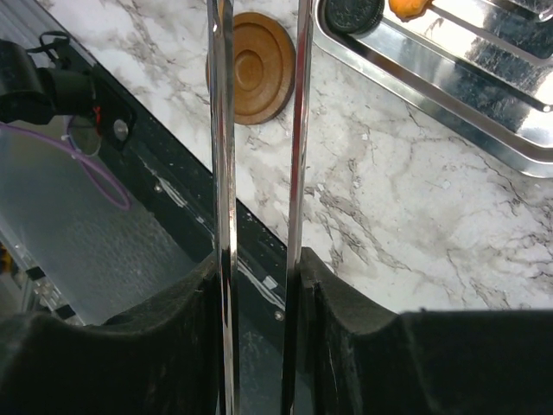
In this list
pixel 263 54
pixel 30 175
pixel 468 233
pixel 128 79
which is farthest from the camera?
pixel 30 175

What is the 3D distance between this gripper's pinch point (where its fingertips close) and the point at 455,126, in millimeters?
208

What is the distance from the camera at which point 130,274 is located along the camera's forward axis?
1.869 ft

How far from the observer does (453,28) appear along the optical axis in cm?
26.0

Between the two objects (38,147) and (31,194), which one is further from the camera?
(31,194)

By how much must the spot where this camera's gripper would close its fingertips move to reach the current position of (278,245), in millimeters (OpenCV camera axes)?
(7, 24, 249)

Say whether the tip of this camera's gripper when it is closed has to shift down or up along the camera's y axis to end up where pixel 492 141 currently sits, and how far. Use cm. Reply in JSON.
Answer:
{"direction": "up", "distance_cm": 7.0}

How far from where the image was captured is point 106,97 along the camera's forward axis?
1.582 ft

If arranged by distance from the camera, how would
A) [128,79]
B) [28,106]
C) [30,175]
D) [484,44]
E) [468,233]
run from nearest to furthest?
[484,44] → [468,233] → [28,106] → [128,79] → [30,175]

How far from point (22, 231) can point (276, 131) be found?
27.60 inches

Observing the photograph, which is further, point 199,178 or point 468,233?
point 199,178

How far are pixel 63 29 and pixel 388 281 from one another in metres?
0.58

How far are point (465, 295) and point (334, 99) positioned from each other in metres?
0.21

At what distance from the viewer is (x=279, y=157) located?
0.37 meters

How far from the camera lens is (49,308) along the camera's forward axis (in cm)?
77.5

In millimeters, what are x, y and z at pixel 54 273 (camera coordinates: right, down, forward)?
(-476, 137, 717)

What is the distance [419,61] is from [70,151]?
1.786 feet

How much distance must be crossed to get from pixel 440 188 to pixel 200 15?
0.31 metres

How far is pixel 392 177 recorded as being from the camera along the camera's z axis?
31.2cm

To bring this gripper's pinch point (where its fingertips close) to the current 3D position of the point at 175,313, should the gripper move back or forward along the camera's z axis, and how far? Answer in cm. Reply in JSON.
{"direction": "back", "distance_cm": 7.5}

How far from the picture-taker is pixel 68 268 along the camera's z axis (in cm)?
68.0

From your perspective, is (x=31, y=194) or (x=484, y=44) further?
(x=31, y=194)

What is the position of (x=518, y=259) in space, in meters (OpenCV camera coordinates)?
(0.197, 0.042, 0.276)

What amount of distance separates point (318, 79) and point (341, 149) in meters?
0.07

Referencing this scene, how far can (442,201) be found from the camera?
0.29 m

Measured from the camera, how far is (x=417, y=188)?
11.91 inches

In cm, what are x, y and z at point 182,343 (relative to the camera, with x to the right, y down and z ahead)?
(-1.9, 2.6, 6.7)
